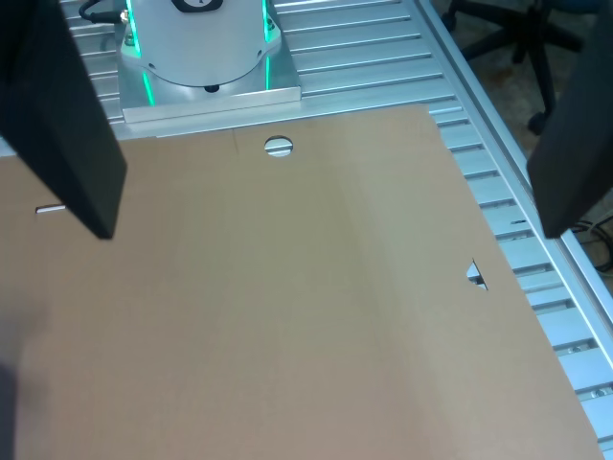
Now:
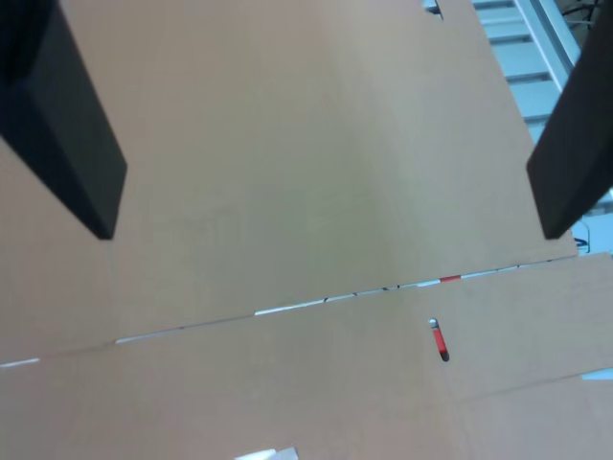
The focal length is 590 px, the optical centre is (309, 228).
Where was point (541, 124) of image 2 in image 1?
[594, 396]
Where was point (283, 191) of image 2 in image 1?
out of view
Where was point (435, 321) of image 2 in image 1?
out of view
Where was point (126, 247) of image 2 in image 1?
out of view
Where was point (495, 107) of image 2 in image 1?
[547, 380]
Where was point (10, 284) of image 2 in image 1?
out of view
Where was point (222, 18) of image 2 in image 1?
[288, 301]
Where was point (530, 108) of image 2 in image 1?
[581, 380]
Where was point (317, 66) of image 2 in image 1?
[375, 344]
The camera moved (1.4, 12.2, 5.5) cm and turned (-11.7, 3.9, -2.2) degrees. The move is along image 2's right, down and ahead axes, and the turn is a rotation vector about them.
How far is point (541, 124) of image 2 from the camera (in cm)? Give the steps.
In image 1: (594, 396)
Lens distortion: small
Without the rotation = (594, 396) rotated by (11.7, -3.9, 2.2) degrees = (533, 278)
Disparity in y = 278 - 124 = 154 px
Pixels from centre = 278 - 228 = 50 px
Depth = (focal length * move down - pixels from centre * move ahead) / disparity = (590 * 12.2 - 50 * 5.5) / 154 = (7198 - 275) / 154 = 6923 / 154 = 45.0 cm
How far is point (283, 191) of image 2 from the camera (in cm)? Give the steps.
In image 1: out of view, so can't triangulate
Estimated depth ~ 40.9 cm
